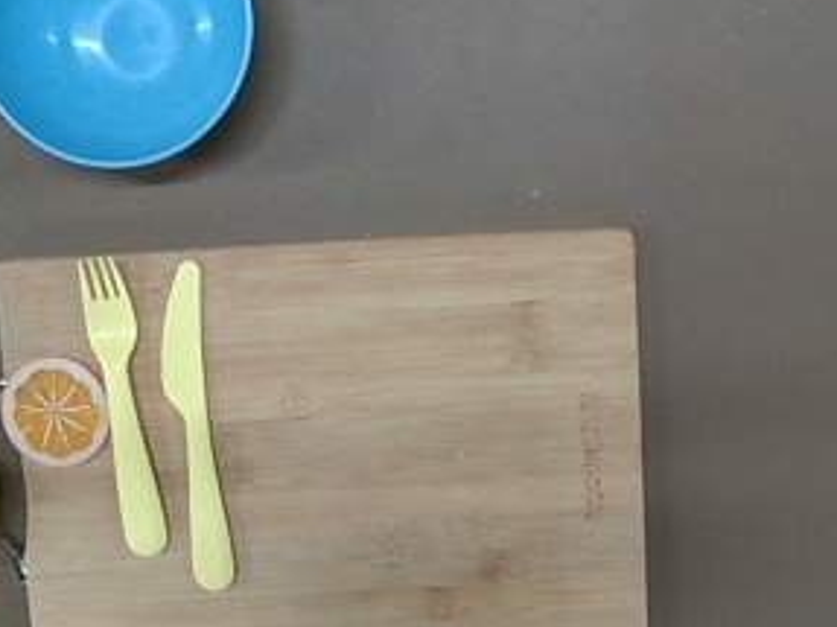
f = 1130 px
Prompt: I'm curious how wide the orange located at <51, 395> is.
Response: roughly 0.055 m

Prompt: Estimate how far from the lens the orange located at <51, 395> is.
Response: roughly 0.580 m

